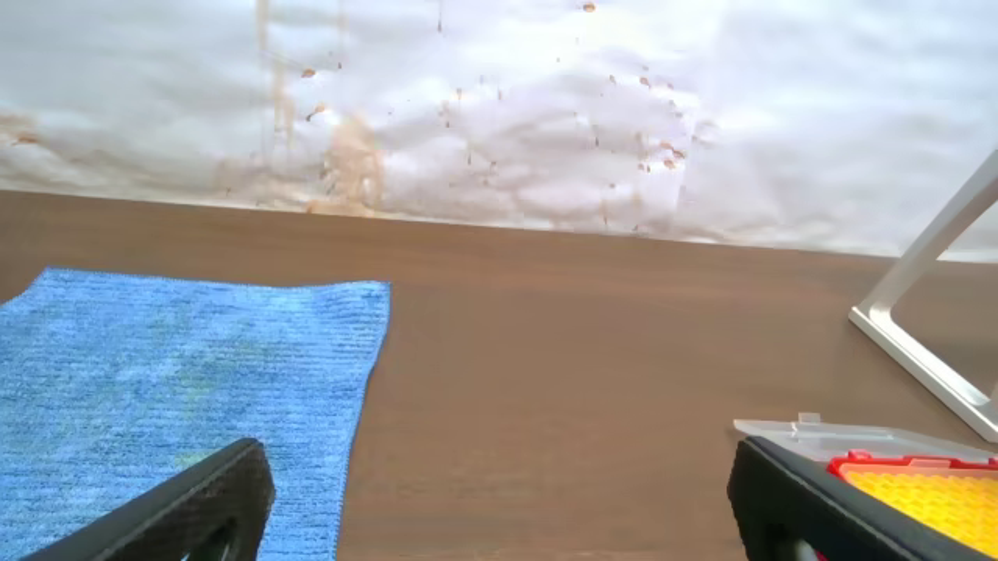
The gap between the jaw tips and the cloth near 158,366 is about 13.4 inches.
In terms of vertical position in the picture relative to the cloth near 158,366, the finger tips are further down.
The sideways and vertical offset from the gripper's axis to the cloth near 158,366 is 9.5 inches to the left and 5.2 inches down.
